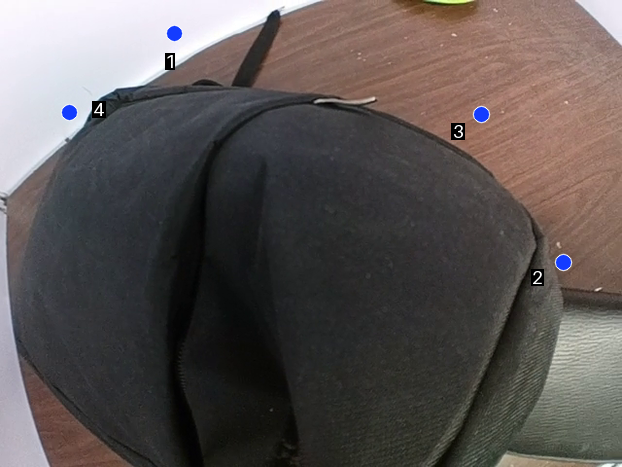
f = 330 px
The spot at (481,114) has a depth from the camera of 32 cm.
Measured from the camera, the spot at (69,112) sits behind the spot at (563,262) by 13 cm.
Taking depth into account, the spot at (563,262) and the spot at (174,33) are 58 cm apart.
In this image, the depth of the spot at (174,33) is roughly 38 cm.
